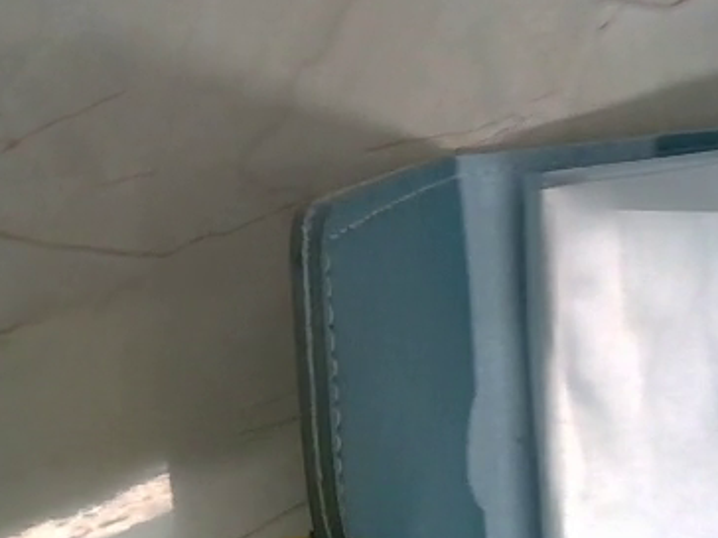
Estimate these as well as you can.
Prompt: How do the point at (60, 245) and the point at (500, 377) compare, which is closer to the camera?
Response: The point at (60, 245) is closer.

Prompt: I want to know how far the point at (407, 446) is from the camera. Answer in cm.
Response: Roughly 12.0 cm.

Prompt: Which object lies further away from the lens, the point at (75, 211) or the point at (695, 367)?
Response: I'd go with the point at (695, 367).

Prompt: How far does the point at (490, 239) lie from the point of view of this shot in cm?
Response: Its depth is about 13.2 cm.

Prompt: depth from camera for the point at (594, 4)
Answer in cm.
Response: It's roughly 14.1 cm from the lens.

Prompt: If I drew a straight line from the point at (75, 211) to the point at (594, 4), how long would it be in cm?
Response: Around 9.7 cm.

